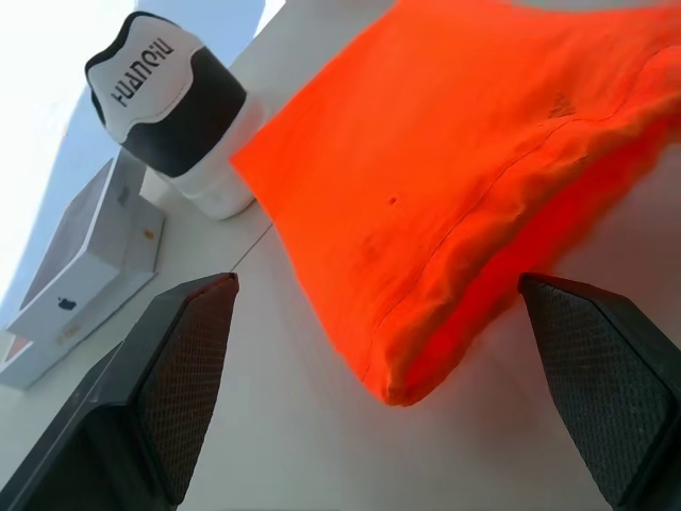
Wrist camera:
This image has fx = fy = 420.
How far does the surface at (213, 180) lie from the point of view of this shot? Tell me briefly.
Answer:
Relative to the camera, the surface at (213, 180) sits at a depth of 10.5in.
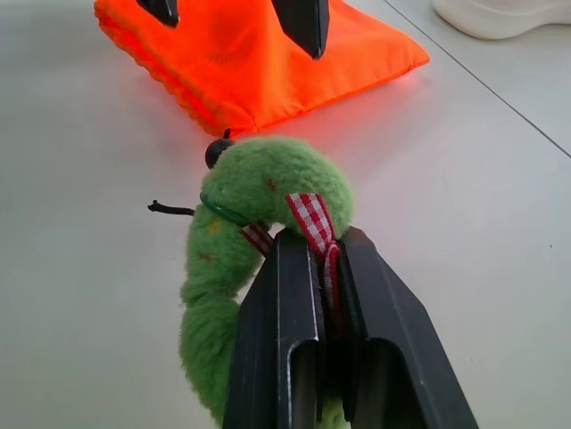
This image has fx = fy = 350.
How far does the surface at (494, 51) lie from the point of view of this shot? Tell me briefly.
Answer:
Relative to the camera, the surface at (494, 51) sits at a depth of 13.1in.
